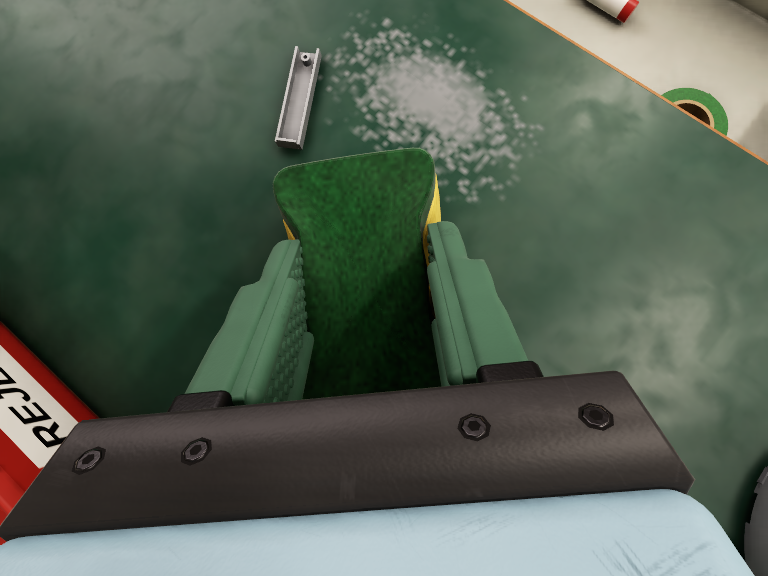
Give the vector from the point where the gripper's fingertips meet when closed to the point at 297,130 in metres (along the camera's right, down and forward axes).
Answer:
(-0.043, -0.079, 0.071)

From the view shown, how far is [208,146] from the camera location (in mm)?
229

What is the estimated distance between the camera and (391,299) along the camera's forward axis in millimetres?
142

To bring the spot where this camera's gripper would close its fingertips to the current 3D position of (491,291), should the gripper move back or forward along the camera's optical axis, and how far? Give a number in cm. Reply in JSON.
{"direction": "back", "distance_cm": 4.9}

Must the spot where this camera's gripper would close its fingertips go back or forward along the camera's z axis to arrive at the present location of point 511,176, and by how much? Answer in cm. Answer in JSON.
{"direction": "forward", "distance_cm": 6.0}

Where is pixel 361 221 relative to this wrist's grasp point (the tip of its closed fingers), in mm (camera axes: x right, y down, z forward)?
(-3, -15, -6)

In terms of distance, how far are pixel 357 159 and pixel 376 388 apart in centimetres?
8.5

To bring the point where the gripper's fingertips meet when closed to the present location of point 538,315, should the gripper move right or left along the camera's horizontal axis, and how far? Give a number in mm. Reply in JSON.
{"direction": "right", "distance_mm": 84}

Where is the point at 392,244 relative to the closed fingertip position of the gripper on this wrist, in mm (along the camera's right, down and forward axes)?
(9, -6, -9)

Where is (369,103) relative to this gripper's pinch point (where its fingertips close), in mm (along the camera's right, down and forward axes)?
(-2, -95, 72)

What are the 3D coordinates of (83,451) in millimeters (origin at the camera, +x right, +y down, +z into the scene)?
(-49, 27, 65)

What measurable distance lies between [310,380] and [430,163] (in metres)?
0.089

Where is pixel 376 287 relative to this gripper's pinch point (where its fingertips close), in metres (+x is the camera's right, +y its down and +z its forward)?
(0.003, 0.009, -0.009)

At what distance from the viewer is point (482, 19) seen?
227 mm

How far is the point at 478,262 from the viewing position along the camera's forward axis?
0.381ft

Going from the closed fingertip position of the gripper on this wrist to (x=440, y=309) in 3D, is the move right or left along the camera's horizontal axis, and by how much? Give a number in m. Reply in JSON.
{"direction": "right", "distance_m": 0.020}

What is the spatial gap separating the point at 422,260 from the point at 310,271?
0.040 metres

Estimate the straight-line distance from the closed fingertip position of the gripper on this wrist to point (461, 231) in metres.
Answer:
0.077

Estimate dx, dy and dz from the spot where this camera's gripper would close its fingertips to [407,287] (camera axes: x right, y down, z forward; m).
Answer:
(0.014, 0.009, -0.013)

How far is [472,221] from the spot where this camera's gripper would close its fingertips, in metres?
0.083
